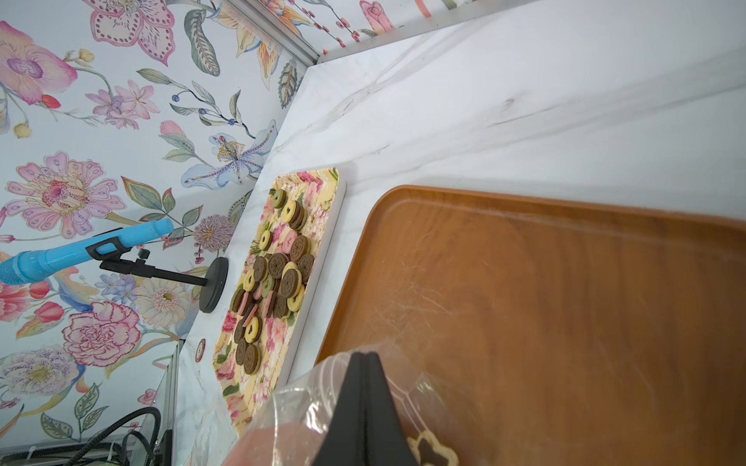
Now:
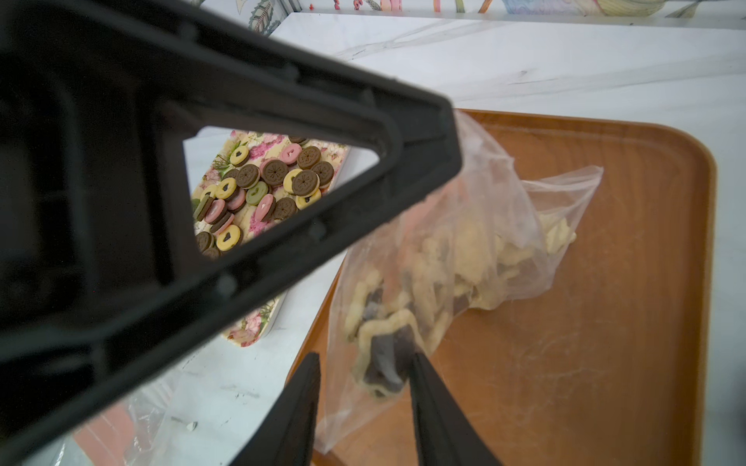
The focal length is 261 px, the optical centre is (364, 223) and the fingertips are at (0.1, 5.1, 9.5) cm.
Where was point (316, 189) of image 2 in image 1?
[299, 287]
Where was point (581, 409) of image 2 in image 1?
out of view
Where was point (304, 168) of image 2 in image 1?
[294, 262]
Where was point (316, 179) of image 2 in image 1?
[297, 278]
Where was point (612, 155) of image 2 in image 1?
[639, 266]
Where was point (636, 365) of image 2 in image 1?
out of view
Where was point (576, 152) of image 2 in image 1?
[571, 255]
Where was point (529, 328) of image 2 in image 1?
out of view
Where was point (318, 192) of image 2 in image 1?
[302, 290]
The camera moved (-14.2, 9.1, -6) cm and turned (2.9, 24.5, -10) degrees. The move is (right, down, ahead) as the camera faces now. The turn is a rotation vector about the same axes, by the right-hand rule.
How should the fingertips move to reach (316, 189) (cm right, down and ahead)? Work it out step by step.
Match in image 1: (299, 287)
Lens distortion: small
Corrected for the turn = (299, 287) rotated by (-2.9, -24.5, 10) degrees = (139, 292)
Parallax in x = 139 - 316 = -177 px
Pixels from centre = 139 - 364 = -225 px
Depth = (focal length · move right - pixels from centre · move ahead) / parallax = (261 · (-14.2) - (-225) · (-6)) / (-177) = (-3706.2 - 1350) / (-177) = -5056.2 / (-177) = 28.6 cm
Right of the camera ≈ -5.3 cm
Down from the camera ≈ -3.4 cm
Offset = (right, down, depth) - fingertips = (-5.3, -3.4, 28.6) - (0.1, 5.1, 9.5) = (-5.4, -8.5, 19.1) cm
Would the fingertips close on that exact spot? no
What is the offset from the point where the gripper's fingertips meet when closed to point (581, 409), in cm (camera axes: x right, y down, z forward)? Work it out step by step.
Match in image 1: out of view, so can't triangulate
Estimated depth ≈ 15.1 cm
Right of the camera ≈ 12.6 cm
Down from the camera ≈ 10.0 cm
Offset = (right, down, depth) - fingertips = (12.6, 10.0, 15.1) - (0.1, 5.1, 9.5) = (12.5, 4.9, 5.6) cm
Would the fingertips close on that exact spot? no
